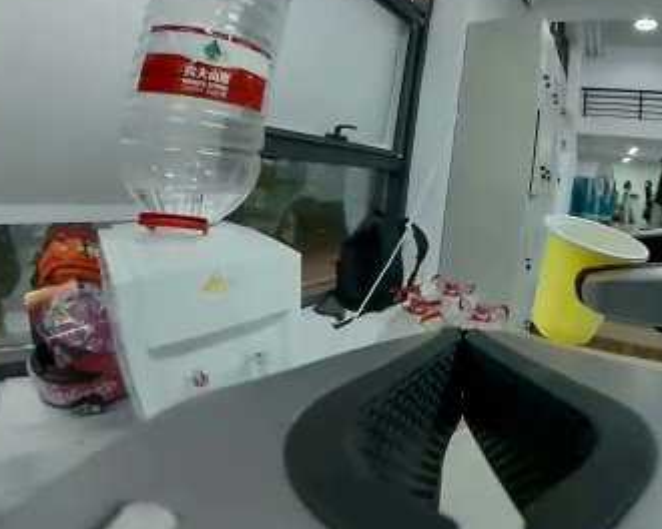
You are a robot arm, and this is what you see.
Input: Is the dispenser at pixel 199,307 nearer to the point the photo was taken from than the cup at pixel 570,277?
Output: no
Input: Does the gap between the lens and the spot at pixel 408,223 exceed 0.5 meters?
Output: yes
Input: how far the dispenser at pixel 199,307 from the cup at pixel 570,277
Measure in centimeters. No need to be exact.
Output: 45 centimeters
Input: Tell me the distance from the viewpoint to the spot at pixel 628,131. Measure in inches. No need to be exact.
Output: 120 inches
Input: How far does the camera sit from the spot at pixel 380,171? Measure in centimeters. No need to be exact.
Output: 159 centimeters
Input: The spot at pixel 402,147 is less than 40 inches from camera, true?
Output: no
